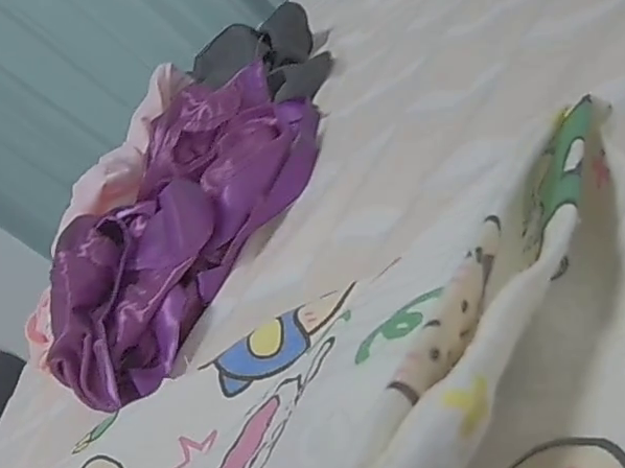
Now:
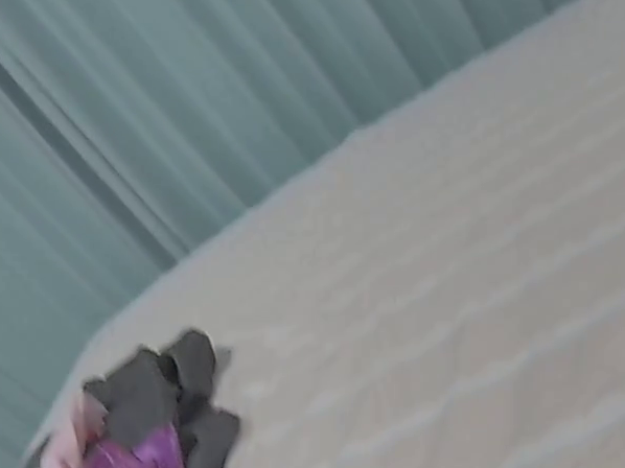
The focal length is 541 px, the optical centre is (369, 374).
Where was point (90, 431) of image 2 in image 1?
[175, 92]
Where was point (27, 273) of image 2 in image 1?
[125, 37]
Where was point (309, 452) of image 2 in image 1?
[403, 56]
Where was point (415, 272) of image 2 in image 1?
out of view
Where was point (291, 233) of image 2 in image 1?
out of view
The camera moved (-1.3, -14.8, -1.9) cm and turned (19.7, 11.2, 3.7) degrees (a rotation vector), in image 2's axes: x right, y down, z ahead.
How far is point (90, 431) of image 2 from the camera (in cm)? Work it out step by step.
Match in image 1: (175, 92)
Lens distortion: too large to triangulate
Depth ~ 53.1 cm
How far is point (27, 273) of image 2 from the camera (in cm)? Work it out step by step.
Match in image 1: (125, 37)
Lens distortion: too large to triangulate
Depth ~ 148.3 cm
